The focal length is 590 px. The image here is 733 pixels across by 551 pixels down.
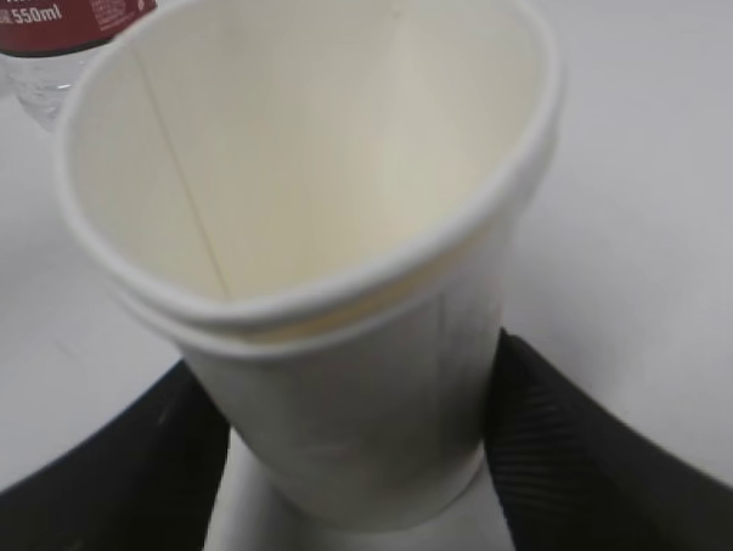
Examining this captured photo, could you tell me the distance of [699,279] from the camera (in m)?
0.161

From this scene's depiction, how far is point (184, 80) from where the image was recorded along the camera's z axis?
0.100 m

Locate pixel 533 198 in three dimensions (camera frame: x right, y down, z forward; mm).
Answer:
(53, -25, 190)

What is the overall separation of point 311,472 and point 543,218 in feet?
0.375

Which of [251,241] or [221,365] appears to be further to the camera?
[251,241]

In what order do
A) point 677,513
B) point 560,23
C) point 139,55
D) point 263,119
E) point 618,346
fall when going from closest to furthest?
point 677,513, point 139,55, point 263,119, point 618,346, point 560,23

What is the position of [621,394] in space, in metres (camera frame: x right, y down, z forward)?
(0.059, 0.027, 0.140)

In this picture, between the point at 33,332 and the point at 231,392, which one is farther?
the point at 33,332

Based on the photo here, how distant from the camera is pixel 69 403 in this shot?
0.508 ft

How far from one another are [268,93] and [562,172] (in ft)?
0.394

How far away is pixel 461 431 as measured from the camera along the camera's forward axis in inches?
4.29

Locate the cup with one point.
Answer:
(337,287)

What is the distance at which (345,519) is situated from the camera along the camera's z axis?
12.1cm

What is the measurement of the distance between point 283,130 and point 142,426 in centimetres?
6.2

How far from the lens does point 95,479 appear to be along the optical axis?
2.89 inches

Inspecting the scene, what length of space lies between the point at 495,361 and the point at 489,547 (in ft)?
0.127

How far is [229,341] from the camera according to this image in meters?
0.068

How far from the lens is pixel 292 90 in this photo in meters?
0.114
